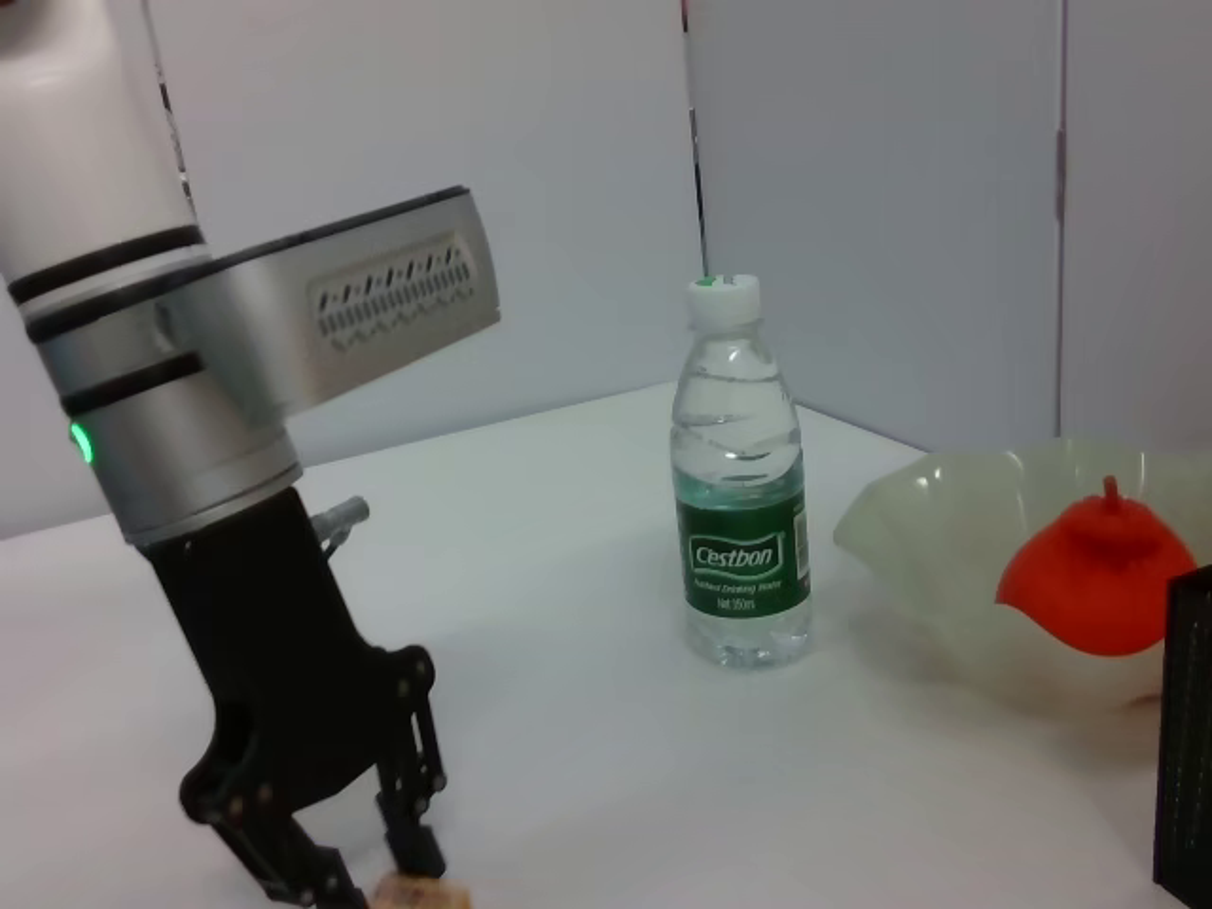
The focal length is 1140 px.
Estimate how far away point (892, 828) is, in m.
0.42
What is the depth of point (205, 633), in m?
0.34
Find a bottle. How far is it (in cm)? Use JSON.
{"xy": [733, 440], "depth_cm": 49.8}
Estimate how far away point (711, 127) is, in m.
0.93
